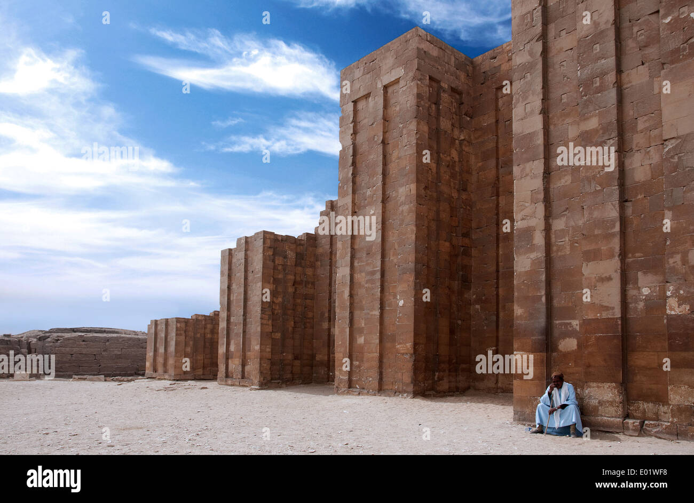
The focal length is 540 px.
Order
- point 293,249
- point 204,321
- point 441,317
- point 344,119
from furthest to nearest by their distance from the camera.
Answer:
point 204,321 > point 293,249 > point 344,119 > point 441,317

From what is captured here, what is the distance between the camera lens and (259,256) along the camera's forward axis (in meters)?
23.2

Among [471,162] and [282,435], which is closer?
[282,435]

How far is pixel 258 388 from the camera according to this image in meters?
21.8

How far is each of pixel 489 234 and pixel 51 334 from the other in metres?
29.9

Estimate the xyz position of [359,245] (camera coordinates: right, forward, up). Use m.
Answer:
(0.42, 18.81, 0.22)

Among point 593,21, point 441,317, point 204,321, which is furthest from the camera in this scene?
point 204,321

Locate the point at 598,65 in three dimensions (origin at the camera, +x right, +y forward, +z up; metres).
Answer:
(5.32, 11.38, 3.93)

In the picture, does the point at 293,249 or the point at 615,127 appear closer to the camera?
the point at 615,127

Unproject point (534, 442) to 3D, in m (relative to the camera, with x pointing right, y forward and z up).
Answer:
(3.32, 9.54, -3.40)

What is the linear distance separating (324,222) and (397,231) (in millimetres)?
7501

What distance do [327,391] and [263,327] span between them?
4182 millimetres

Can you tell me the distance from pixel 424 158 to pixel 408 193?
4.36 ft

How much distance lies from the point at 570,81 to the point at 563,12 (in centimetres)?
175

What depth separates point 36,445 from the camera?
9.26 metres

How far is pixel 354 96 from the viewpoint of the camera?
19.8 meters

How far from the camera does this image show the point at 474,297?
17.9m

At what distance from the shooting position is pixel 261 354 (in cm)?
2222

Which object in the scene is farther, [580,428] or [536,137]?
[536,137]

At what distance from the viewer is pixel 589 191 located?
437 inches

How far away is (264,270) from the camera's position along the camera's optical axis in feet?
75.2

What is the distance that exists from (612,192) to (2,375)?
2966cm
